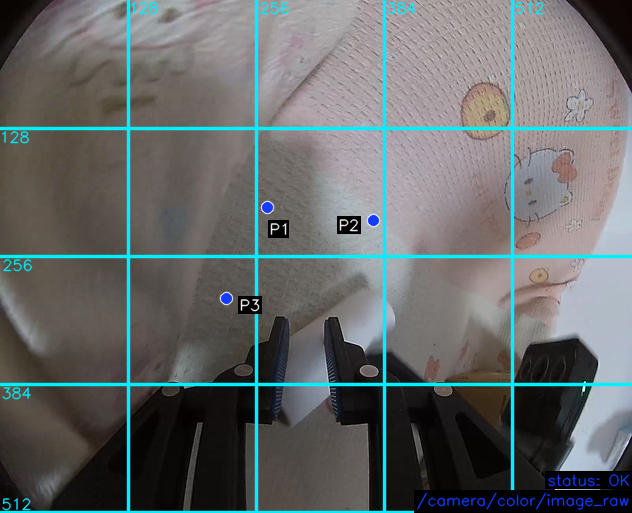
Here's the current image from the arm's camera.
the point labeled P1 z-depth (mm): 149
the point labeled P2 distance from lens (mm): 219
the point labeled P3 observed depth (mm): 128
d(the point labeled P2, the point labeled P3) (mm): 151
